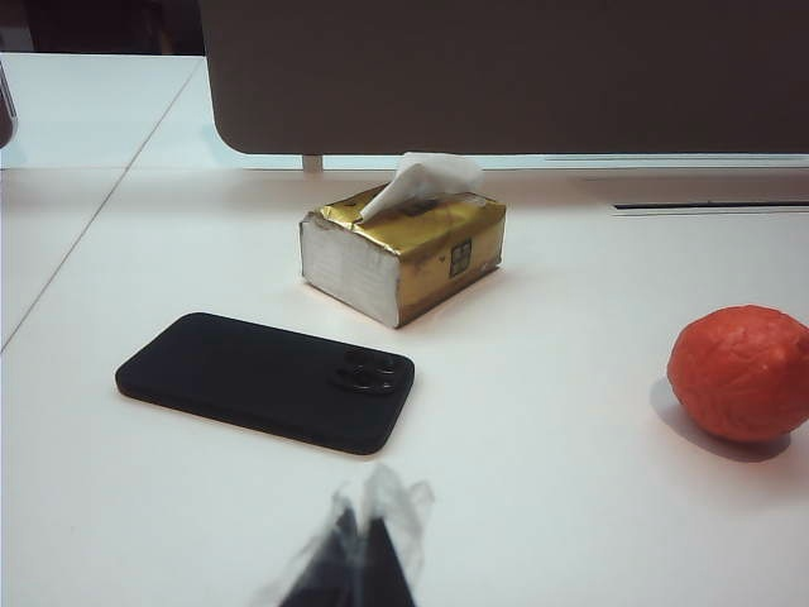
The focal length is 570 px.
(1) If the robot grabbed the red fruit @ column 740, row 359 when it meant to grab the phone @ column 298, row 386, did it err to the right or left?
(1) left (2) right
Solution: (2) right
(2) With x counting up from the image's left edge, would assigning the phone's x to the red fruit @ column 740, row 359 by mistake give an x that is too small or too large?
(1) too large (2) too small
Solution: (2) too small
